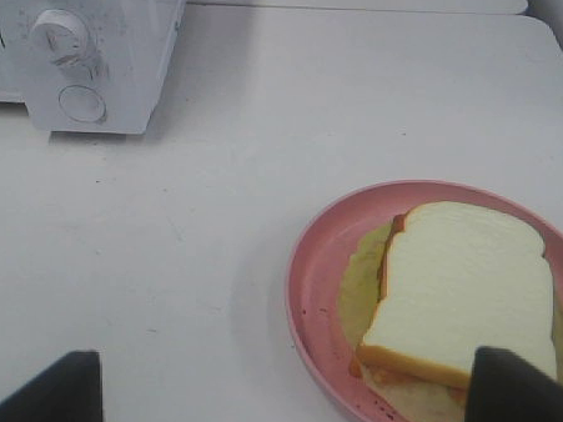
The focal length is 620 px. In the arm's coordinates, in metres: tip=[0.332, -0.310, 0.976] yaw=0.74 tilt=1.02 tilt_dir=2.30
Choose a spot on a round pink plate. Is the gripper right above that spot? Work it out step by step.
Round pink plate: at (316, 286)
Where the gripper would land: below the picture
Error right in the picture ~ 0.034 m
Error up in the picture ~ 0.183 m
Picture right, in the arm's axes = (cos(yaw), sin(yaw)) = (cos(0.74), sin(0.74)) = (0.738, 0.674)
Picture up, in the arm's axes = (-sin(yaw), cos(yaw)) = (-0.674, 0.738)
Move = error right * picture right + error up * picture up = 0.034 * (0.738, 0.674) + 0.183 * (-0.674, 0.738) = (-0.098, 0.158) m
Goal = tip + move = (0.332, -0.310) + (-0.098, 0.158) = (0.234, -0.152) m
Length of the move = sqrt((-0.098)**2 + 0.158**2) = 0.186 m
Lined up (within 0.02 m)? 0.186 >= 0.02, so no
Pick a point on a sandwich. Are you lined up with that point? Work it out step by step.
Sandwich: at (466, 284)
Where the gripper would land: below the picture
Error right in the picture ~ 0.120 m
Error up in the picture ~ 0.156 m
Picture right, in the arm's axes = (cos(yaw), sin(yaw)) = (cos(0.74), sin(0.74)) = (0.738, 0.674)
Picture up, in the arm's axes = (-sin(yaw), cos(yaw)) = (-0.674, 0.738)
Move = error right * picture right + error up * picture up = 0.120 * (0.738, 0.674) + 0.156 * (-0.674, 0.738) = (-0.017, 0.196) m
Goal = tip + move = (0.332, -0.310) + (-0.017, 0.196) = (0.315, -0.114) m
Length of the move = sqrt((-0.017)**2 + 0.196**2) = 0.197 m
Lined up (within 0.02 m)? 0.197 >= 0.02, so no
